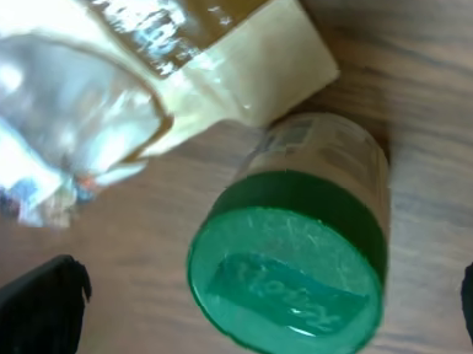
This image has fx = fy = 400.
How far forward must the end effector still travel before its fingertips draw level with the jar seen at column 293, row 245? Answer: about 2.1 centimeters
